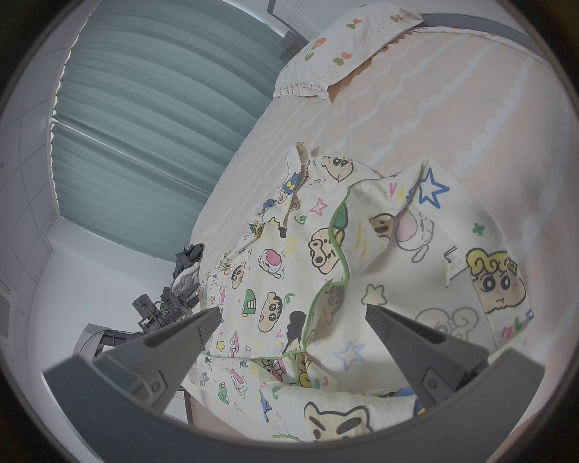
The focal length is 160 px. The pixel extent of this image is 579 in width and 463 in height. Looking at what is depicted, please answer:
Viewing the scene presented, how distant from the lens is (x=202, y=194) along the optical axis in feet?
5.21

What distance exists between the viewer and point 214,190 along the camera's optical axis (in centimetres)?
124.4

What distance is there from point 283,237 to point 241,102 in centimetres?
143.9

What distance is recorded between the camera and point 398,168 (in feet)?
0.41

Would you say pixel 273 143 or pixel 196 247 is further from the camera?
pixel 196 247

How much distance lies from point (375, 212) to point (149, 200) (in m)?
2.19

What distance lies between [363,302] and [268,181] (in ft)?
1.03

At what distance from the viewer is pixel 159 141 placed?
3.520ft

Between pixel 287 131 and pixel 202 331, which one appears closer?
pixel 202 331

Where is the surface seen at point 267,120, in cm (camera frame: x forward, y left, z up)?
(69.4, 11.3, 57.2)

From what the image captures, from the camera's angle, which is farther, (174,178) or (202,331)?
(174,178)

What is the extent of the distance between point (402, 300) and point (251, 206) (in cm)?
35.8

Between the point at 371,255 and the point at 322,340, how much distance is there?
91 millimetres

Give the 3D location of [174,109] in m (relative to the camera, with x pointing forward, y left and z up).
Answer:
(0.931, 0.983, 1.053)

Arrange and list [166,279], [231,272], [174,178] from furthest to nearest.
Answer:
[166,279] → [174,178] → [231,272]

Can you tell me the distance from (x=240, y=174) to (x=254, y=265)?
519 millimetres

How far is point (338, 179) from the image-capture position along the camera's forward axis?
0.16 m

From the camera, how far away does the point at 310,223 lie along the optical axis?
0.19 m

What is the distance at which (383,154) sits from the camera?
5.65 inches

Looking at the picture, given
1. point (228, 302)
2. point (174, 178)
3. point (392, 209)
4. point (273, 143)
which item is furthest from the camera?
point (174, 178)

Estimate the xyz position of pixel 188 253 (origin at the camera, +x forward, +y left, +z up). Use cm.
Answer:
(70.1, 50.5, -10.8)

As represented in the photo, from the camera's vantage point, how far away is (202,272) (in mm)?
563

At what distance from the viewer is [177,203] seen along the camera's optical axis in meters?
1.57
